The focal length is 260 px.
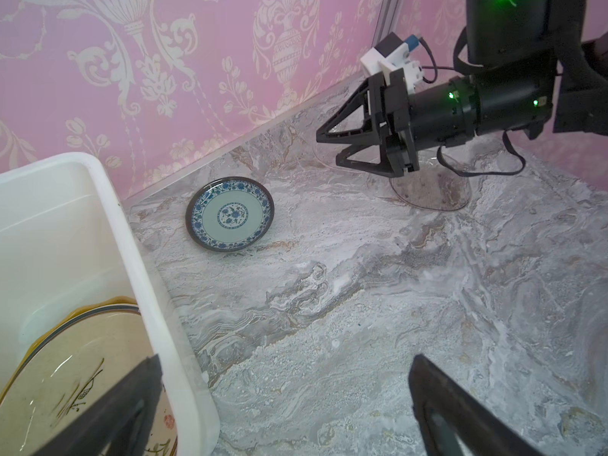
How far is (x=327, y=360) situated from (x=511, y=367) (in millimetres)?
234

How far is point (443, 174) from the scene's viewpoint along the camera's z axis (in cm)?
52.6

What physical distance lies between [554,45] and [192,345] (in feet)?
1.485

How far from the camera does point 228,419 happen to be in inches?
11.72

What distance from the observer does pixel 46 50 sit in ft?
0.929

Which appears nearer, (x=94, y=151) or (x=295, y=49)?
(x=94, y=151)

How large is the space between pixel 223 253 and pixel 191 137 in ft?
0.800

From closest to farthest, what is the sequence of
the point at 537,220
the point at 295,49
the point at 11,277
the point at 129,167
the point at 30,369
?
the point at 30,369 → the point at 11,277 → the point at 129,167 → the point at 537,220 → the point at 295,49

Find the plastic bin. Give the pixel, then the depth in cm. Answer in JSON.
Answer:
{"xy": [108, 185], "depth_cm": 24.2}

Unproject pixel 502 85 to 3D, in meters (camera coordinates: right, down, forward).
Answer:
(0.168, -0.114, 0.231)

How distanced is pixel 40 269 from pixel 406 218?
550 mm

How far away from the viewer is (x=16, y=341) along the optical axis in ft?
1.023

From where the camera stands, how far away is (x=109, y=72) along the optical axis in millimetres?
338

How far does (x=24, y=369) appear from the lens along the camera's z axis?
0.237m

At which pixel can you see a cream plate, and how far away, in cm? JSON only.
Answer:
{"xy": [72, 368], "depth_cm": 25.7}

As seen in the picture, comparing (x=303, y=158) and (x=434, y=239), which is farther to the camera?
(x=303, y=158)

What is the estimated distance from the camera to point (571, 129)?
0.700 ft

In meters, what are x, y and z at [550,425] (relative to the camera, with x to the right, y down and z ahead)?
(0.283, 0.214, 0.322)

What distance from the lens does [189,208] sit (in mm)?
431

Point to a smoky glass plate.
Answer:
(436,190)
